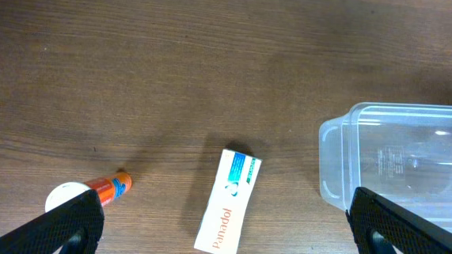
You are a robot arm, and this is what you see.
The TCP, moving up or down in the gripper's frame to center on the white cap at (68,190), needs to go 6 cm down.
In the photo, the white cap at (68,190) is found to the left of the gripper.
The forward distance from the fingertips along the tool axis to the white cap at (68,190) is 7 cm.
